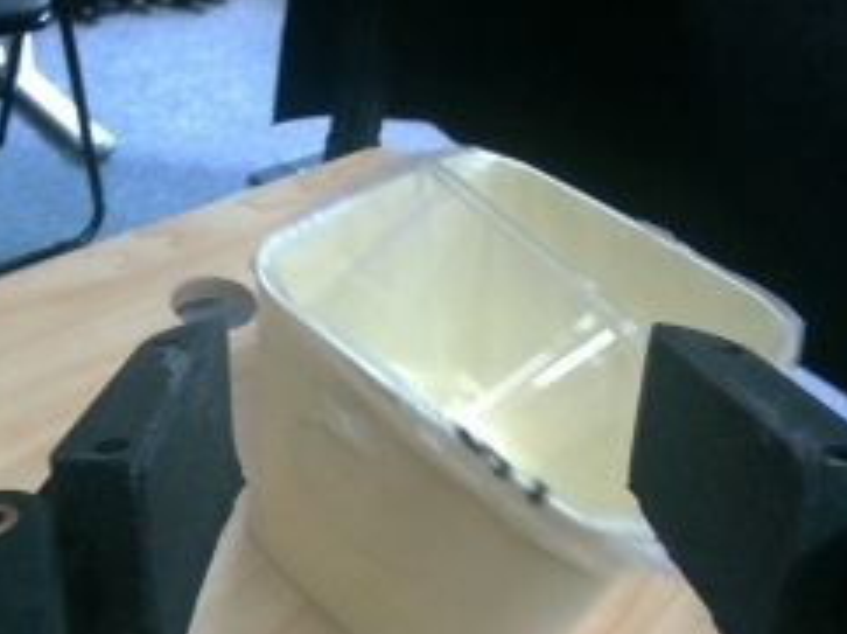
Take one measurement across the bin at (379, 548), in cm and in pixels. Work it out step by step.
Actual span ≈ 20.3 cm
Opposite edges: (330, 613), (594, 199)
Apparent span = √((594 − 330)² + (613 − 199)²) = 491 px
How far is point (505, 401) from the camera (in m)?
0.386
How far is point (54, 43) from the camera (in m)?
1.898
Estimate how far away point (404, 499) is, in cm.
23.7
